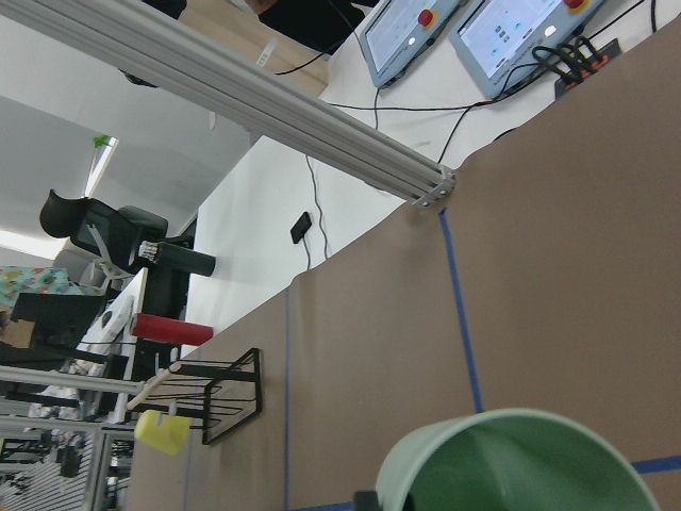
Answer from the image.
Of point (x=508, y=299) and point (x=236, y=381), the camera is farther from point (x=236, y=381).
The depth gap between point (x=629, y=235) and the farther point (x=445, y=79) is 44.7 cm.
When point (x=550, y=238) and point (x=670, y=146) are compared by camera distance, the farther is point (x=550, y=238).
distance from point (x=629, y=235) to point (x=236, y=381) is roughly 80.1 cm
